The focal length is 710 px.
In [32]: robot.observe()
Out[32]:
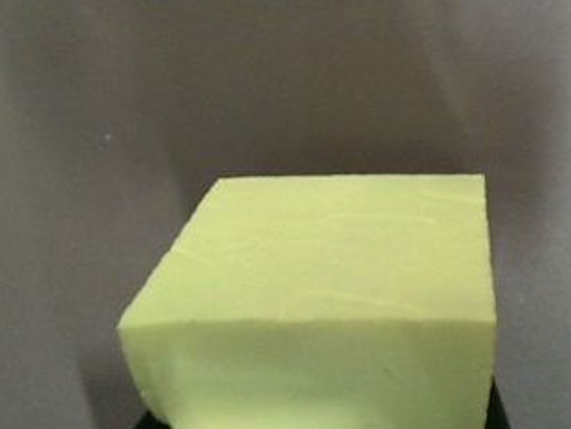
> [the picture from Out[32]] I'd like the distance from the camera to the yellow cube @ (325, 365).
~12.3 cm
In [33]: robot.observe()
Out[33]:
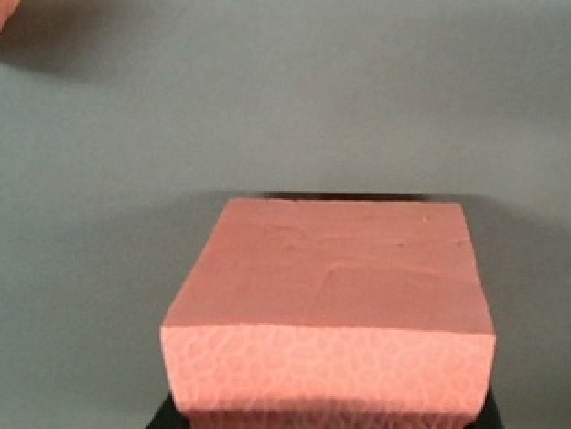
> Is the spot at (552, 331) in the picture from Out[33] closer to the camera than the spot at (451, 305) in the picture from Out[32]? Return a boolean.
False
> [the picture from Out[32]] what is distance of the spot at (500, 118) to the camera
~16.5 cm
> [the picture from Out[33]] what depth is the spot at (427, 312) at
~12.9 cm
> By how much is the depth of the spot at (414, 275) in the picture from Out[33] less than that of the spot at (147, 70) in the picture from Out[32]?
4.8 cm
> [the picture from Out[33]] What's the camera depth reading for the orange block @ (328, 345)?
~12.8 cm
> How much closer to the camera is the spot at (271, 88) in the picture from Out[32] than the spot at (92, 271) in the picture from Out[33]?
3.4 cm
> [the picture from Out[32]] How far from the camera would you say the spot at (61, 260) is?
~22.1 cm
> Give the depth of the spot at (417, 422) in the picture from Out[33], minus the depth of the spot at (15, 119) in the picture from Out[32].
-7.4 cm
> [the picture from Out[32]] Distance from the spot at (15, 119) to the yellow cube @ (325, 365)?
~12.9 cm
